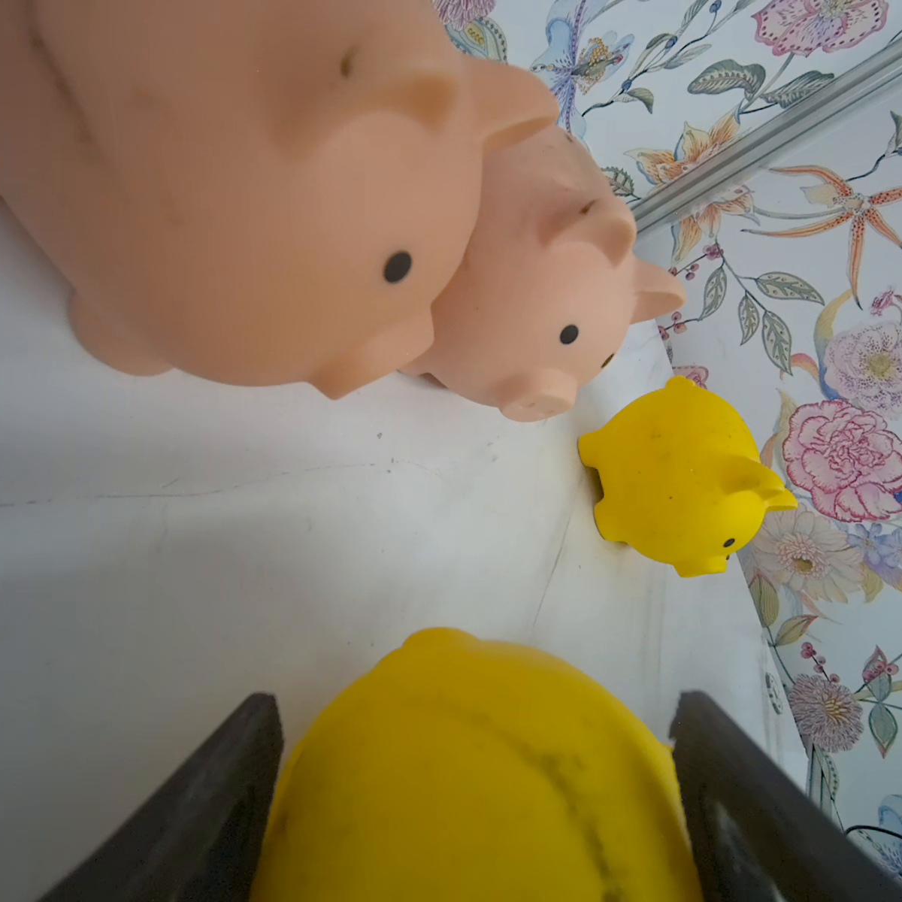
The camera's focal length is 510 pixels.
Seen from the camera, the yellow piggy bank near x=692, y=493 lies at a depth of 0.296 m.
The straight-line distance between the yellow piggy bank near x=692, y=493 and the pink piggy bank near x=231, y=158 is 0.280 m.
Edge to edge, the yellow piggy bank near x=692, y=493 spans 0.107 m.
